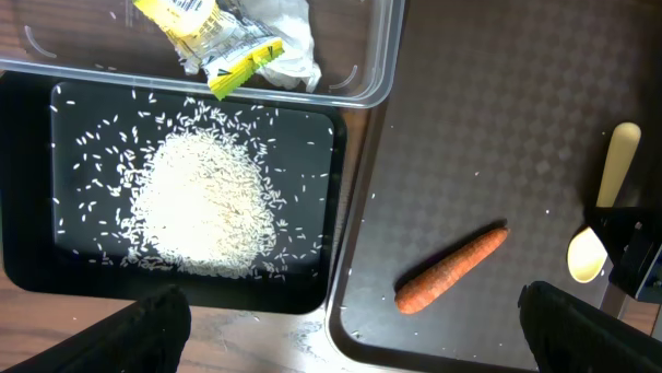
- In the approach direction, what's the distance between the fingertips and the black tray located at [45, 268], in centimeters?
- ~17.8 cm
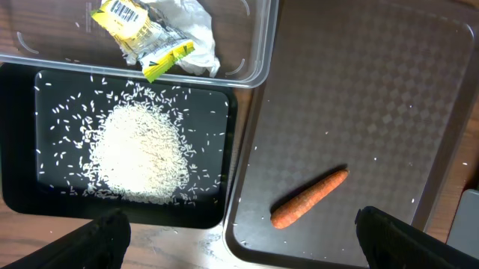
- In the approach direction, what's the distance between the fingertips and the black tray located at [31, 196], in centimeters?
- ~17.9 cm
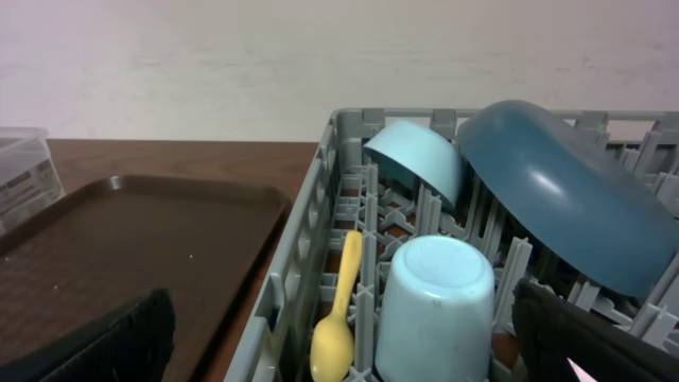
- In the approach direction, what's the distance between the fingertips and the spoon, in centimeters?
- ~9.3 cm
